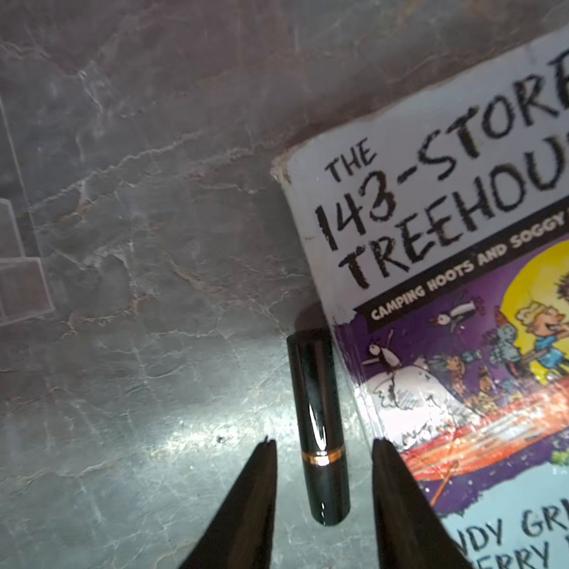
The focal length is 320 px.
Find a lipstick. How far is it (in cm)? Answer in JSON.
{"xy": [323, 457], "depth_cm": 13.8}
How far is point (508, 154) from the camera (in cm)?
11.2
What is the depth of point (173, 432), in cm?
15.6
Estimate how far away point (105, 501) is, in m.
0.159
